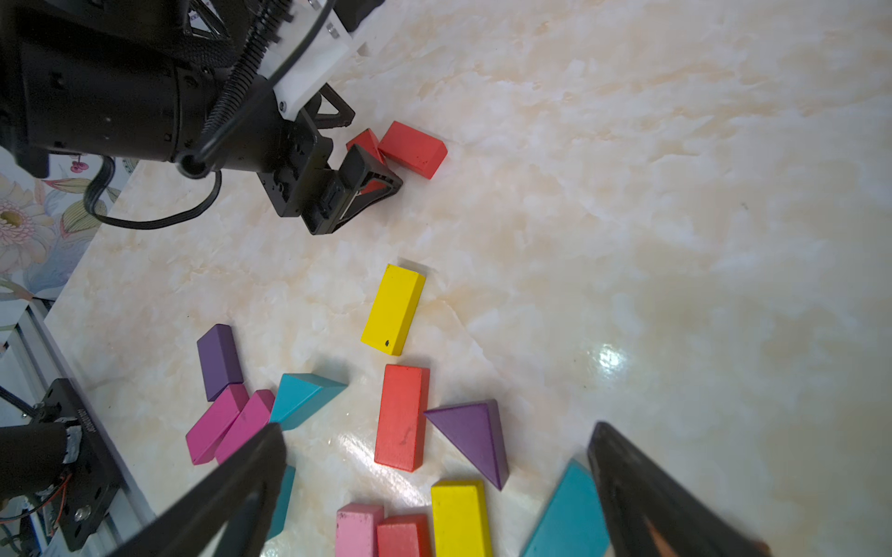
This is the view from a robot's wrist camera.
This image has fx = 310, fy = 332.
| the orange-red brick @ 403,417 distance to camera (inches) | 8.2 |
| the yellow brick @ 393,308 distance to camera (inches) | 9.3 |
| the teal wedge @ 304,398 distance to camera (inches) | 9.0 |
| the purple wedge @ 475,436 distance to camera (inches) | 6.9 |
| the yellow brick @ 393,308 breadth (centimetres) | 3.3 |
